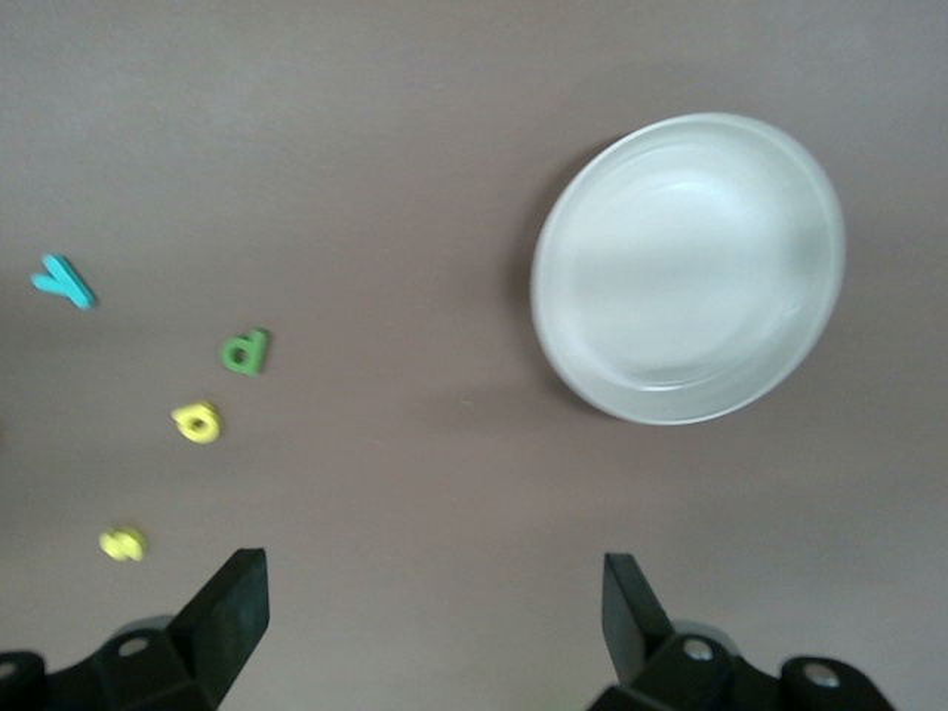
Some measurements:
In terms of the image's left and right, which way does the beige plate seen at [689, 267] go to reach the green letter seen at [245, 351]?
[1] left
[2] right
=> 1
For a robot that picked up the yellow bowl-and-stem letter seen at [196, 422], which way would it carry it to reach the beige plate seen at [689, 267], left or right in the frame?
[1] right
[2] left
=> 1
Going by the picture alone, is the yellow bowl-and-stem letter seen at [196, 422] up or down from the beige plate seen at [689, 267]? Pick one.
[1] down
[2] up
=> 1
